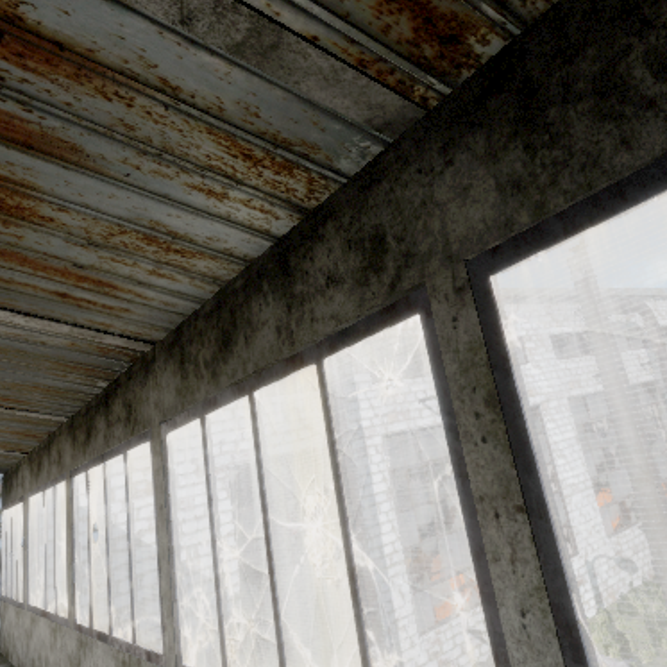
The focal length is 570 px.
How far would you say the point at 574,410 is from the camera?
50141 millimetres

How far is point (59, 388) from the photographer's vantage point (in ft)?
19.8

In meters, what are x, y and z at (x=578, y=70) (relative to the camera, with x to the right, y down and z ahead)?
(0.66, -0.71, 1.38)

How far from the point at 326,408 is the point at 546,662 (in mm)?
1242

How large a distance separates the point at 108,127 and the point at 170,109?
0.97 feet

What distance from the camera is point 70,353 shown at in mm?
4944

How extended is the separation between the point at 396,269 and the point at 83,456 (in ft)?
17.7

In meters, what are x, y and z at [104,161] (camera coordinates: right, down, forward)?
(-0.92, -0.72, 2.44)

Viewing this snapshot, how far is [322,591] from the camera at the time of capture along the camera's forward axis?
29.7 m

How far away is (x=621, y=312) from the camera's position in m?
23.6

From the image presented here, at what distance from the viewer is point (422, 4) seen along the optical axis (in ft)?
4.97

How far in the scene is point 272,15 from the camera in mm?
1631

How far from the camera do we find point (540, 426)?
2083 cm

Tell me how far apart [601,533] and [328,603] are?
32.3 feet

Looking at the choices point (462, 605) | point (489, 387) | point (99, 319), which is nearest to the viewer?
point (489, 387)

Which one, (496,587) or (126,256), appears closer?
(496,587)

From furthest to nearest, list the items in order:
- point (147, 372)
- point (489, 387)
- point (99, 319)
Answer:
point (147, 372)
point (99, 319)
point (489, 387)

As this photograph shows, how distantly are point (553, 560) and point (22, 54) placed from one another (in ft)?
7.34

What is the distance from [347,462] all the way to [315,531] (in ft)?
72.2

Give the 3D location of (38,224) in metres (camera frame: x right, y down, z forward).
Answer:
(-1.41, -0.56, 3.01)

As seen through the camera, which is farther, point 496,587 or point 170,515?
point 170,515

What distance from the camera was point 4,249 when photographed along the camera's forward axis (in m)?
3.31

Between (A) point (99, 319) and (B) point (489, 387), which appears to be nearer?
(B) point (489, 387)
